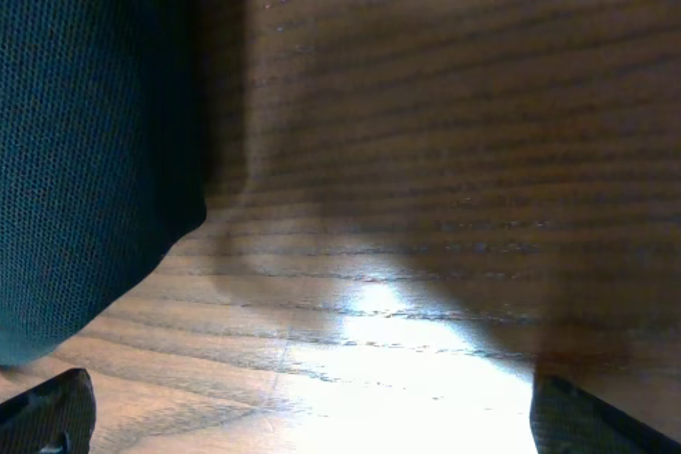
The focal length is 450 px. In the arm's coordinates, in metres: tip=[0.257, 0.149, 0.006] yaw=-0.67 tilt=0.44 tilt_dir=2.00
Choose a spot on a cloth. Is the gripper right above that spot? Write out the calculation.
Cloth: at (29, 164)
Where the gripper would land: (344, 366)
Gap right in the image ≈ -0.047 m
Gap up in the image ≈ 0.051 m
Image right, in the arm's axes = (cos(yaw), sin(yaw)) = (cos(-0.67), sin(-0.67)) = (0.784, -0.621)
Image up, in the arm's axes = (-sin(yaw), cos(yaw)) = (0.621, 0.784)
Move = gap right · image right + gap up · image up = -0.047 · (0.784, -0.621) + 0.051 · (0.621, 0.784) = (-0.005, 0.069) m
New position = tip + move = (0.257, 0.149) + (-0.005, 0.069) = (0.252, 0.218) m
Distance to move = √((-0.005)² + 0.069²) = 0.069 m
Lined up (within 0.02 m)? 0.069 ≥ 0.02, so no
